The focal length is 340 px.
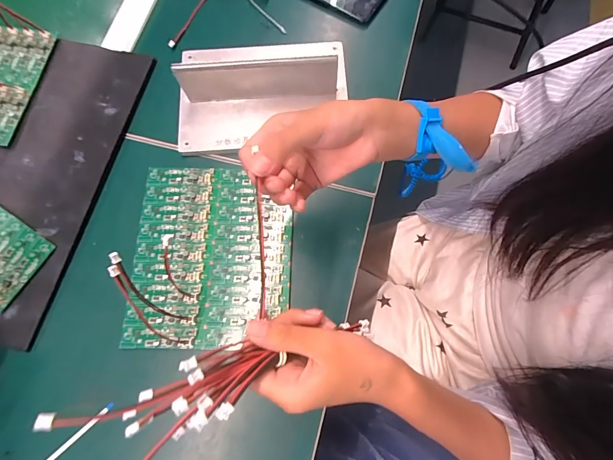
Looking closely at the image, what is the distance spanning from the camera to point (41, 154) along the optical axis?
1.341 ft

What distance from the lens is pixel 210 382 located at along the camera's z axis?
0.208 m

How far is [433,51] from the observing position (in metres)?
1.202

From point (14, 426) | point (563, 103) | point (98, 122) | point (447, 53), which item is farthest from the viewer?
point (447, 53)

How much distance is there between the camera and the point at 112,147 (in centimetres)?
40.9

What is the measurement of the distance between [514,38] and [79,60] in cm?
126.4

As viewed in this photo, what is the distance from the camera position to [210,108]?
416mm

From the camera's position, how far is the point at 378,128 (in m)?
0.274

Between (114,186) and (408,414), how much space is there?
0.384 metres

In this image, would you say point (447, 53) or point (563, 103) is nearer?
point (563, 103)

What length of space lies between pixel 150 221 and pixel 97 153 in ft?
0.347

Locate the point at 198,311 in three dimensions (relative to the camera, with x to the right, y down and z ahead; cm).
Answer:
(-11.0, 8.4, 35.4)

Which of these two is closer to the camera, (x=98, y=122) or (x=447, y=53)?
(x=98, y=122)

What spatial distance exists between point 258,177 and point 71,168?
28.6cm

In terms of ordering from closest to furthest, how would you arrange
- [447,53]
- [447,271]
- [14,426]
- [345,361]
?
1. [345,361]
2. [14,426]
3. [447,271]
4. [447,53]

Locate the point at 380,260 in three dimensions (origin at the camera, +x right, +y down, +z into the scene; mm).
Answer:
(117, 48, 527)

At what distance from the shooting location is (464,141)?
34.3 cm

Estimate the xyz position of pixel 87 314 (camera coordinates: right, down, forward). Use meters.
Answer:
(-0.231, 0.090, 0.369)

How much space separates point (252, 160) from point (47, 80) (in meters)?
0.371

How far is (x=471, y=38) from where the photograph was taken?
3.807 feet

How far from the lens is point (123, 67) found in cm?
43.7

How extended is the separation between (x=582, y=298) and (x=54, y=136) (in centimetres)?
55.1
